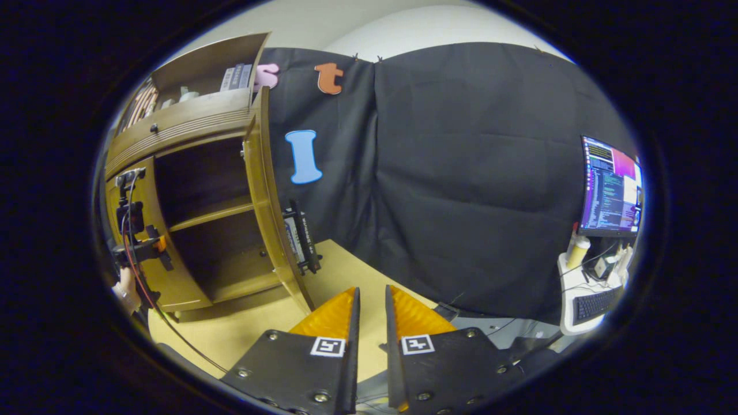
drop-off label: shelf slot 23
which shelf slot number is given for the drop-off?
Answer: the drop-off is shelf slot 23.
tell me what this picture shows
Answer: a fisheye view from a gripper with orange and black fingers, facing a wooden cabinet with open doors, a black curtain with colourful letters on it, and a monitor and keyboard off to the right.
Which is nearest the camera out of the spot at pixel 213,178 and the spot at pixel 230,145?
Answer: Going with the spot at pixel 230,145.
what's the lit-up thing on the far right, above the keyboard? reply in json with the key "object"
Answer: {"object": "monitor"}
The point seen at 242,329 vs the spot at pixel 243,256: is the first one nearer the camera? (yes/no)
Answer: Yes
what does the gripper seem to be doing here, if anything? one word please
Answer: unclear
